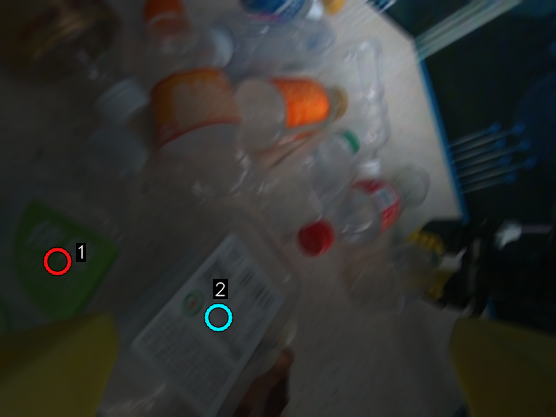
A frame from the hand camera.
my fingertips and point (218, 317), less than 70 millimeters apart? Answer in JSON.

{"answer": false}

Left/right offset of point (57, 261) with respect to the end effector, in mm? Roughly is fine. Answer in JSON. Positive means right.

{"right_mm": -95}

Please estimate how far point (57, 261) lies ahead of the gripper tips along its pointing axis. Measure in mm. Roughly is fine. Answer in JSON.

{"answer_mm": 45}

